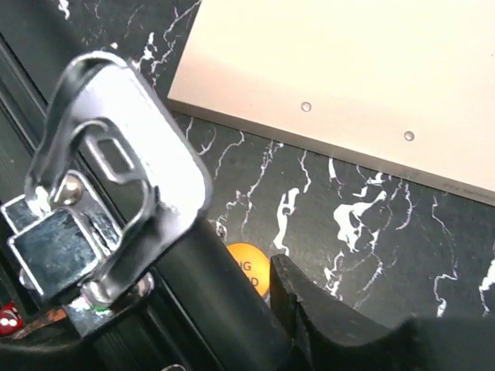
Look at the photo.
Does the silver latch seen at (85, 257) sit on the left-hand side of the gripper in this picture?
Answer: Yes.
